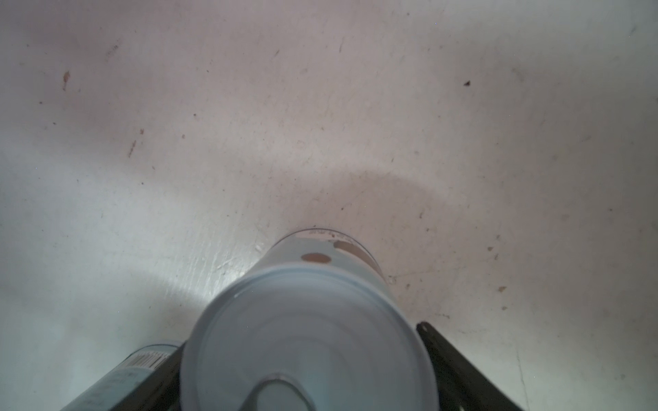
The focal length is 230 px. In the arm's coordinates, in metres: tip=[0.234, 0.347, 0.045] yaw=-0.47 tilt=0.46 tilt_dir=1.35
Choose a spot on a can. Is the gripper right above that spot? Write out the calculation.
Can: at (126, 375)
Spot straight below the gripper: (320, 299)
Error right in the image: about -0.092 m
Error up in the image: about -0.029 m
Image right, in the arm's axes = (cos(yaw), sin(yaw)) = (cos(-0.47), sin(-0.47)) = (0.892, -0.453)
Image up, in the arm's axes = (-sin(yaw), cos(yaw)) = (0.453, 0.892)
Move = error right * image right + error up * image up = -0.092 * (0.892, -0.453) + (-0.029) * (0.453, 0.892) = (-0.095, 0.016) m
Target = tip + move = (0.234, 0.347) + (-0.095, 0.016) = (0.139, 0.363) m
Length of the move = sqrt((-0.095)^2 + 0.016^2) = 0.096 m
Lined up (within 0.02 m)? 0.096 >= 0.02, so no
